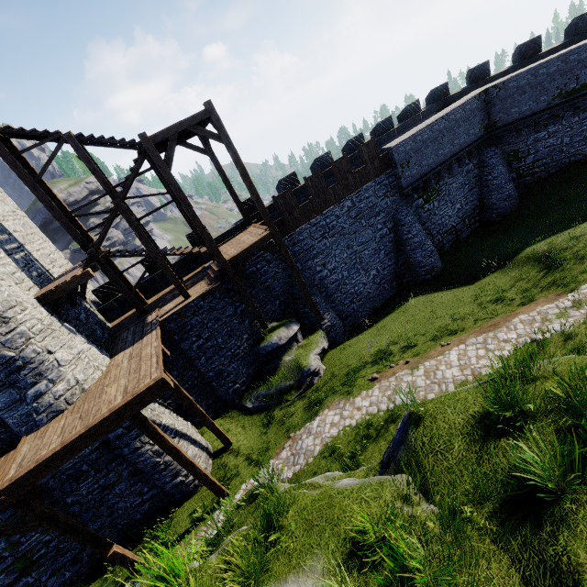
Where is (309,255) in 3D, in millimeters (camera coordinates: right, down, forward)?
(947, -2245, 17312)

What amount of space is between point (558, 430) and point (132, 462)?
13229 millimetres

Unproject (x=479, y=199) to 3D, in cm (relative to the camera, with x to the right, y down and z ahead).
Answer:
(1398, -708, 2209)

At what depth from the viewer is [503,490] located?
4309 millimetres

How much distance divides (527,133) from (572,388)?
22730 millimetres

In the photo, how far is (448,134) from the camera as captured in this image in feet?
61.0

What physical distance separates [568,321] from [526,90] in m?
16.3

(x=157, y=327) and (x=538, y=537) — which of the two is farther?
(x=157, y=327)

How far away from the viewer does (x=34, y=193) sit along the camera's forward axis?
475 inches

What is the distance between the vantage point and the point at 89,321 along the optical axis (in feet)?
45.6

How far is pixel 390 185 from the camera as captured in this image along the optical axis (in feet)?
60.4

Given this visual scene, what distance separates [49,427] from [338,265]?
601 inches

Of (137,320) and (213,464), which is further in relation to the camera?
(137,320)

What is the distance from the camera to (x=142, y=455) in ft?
36.7

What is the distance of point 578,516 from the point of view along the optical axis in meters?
3.64

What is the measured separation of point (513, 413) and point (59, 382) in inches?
510

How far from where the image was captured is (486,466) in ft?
14.7

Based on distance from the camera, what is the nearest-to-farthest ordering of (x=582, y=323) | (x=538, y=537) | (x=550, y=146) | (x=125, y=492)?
1. (x=538, y=537)
2. (x=582, y=323)
3. (x=125, y=492)
4. (x=550, y=146)

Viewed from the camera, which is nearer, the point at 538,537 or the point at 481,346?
the point at 538,537

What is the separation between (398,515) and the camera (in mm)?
4316

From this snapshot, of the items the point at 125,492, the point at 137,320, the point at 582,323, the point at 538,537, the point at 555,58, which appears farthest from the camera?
the point at 555,58

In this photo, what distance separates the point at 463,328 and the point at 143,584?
14.2 m

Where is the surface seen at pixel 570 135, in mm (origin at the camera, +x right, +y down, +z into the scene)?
(18301, -10436, 19359)
